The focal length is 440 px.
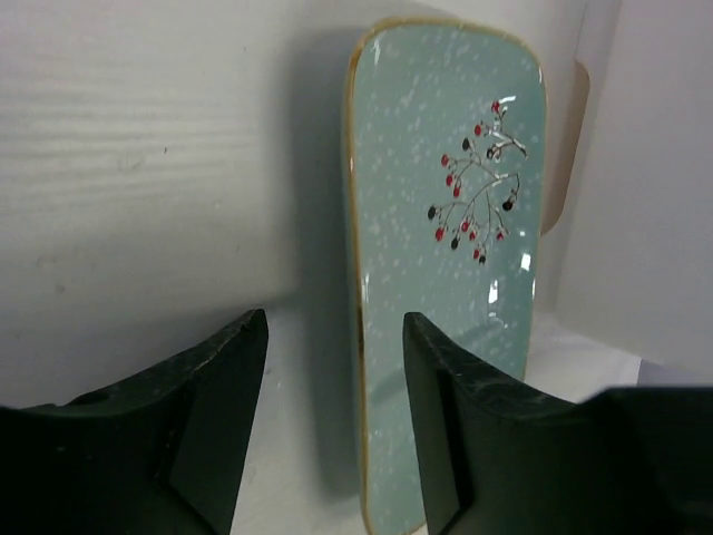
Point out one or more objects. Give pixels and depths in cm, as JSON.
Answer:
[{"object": "plate", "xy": [446, 223], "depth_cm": 20.1}]

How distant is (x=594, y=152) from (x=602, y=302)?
0.090m

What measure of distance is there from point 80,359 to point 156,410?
63 mm

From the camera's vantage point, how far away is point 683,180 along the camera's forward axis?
0.734 ft

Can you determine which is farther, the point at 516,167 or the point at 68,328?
the point at 516,167

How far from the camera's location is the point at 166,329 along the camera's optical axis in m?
0.129

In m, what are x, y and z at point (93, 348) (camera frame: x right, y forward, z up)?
(-0.068, 0.116, -0.020)

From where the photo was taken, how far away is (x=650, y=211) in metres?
0.235

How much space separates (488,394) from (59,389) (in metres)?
0.106

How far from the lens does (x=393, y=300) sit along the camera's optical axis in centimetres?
18.4

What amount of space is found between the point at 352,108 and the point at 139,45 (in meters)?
0.059

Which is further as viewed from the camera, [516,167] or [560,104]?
[560,104]

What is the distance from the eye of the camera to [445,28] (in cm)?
15.5

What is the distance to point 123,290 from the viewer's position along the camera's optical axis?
0.118 m

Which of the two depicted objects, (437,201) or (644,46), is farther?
(644,46)

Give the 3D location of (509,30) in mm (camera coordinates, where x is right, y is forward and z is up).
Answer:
(82, 219, 122)

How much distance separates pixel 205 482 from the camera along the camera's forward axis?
8.7 centimetres

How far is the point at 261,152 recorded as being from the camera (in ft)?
0.455
